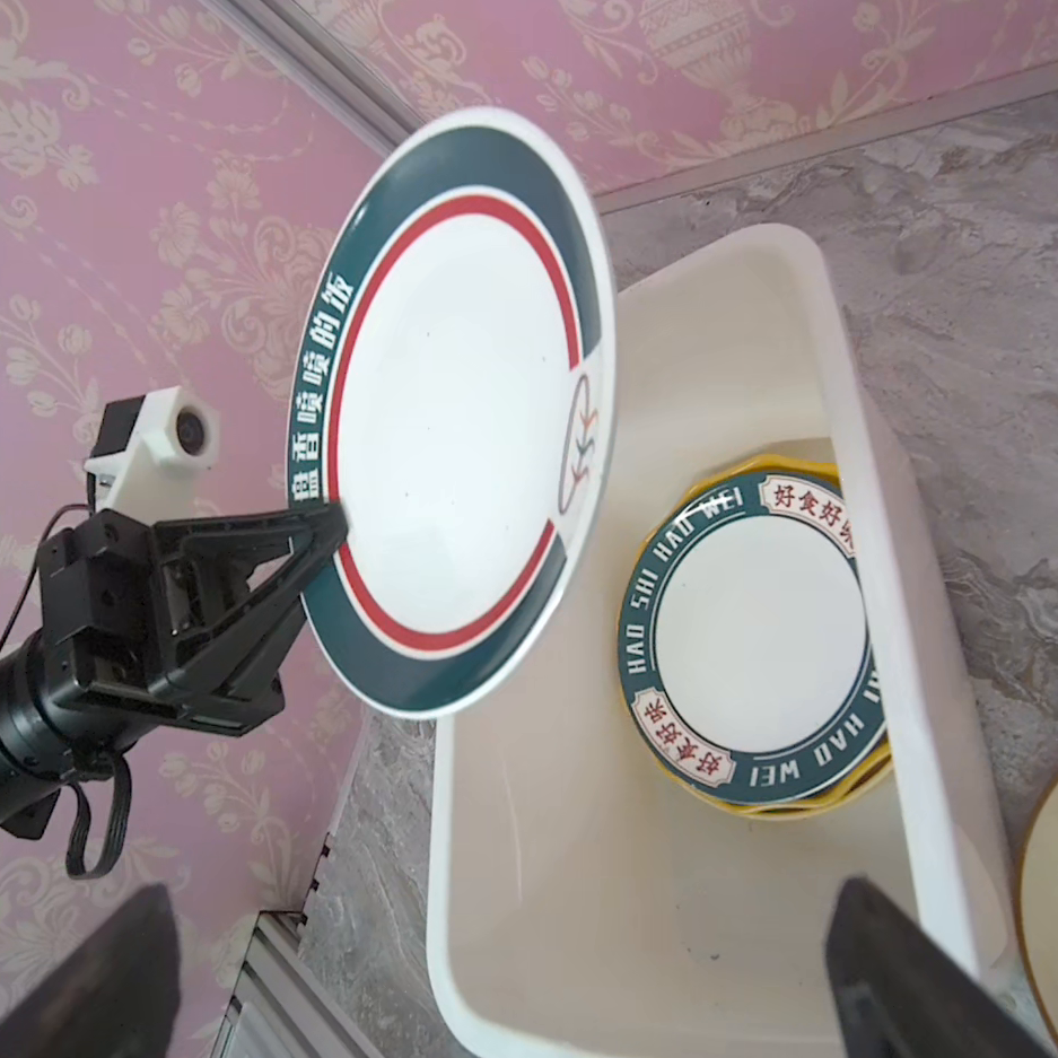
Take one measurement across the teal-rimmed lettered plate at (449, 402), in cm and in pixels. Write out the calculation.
True span ≈ 17.2 cm
Edges: (438, 713), (462, 112)
Apparent span = sqrt((462 - 438)^2 + (713 - 112)^2) = 601 px
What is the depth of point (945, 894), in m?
0.22
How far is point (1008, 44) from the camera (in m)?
0.50
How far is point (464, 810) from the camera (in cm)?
38.0
